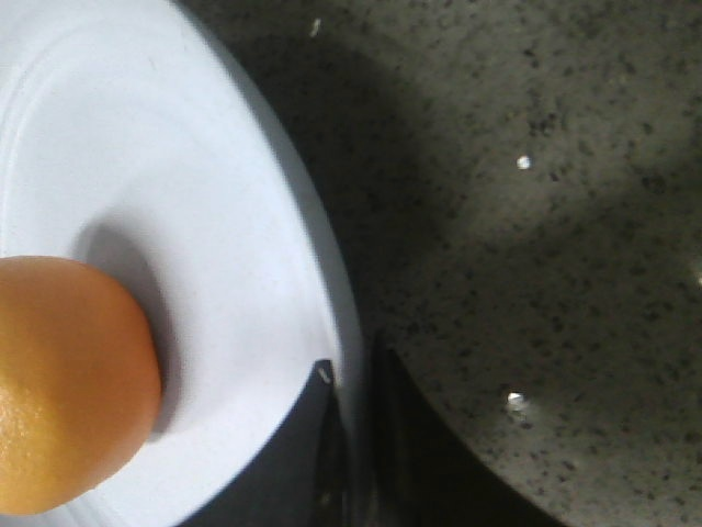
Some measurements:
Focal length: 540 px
Operator: Depth of the surface at (479, 339) from the viewer?
Robot: 14.0 cm
Operator: Locate the plate with one point. (Use 'n/a' if it's out of view.)
Robot: (199, 265)
Operator: Quick one: depth of the surface at (432, 187)?
Robot: 14.3 cm
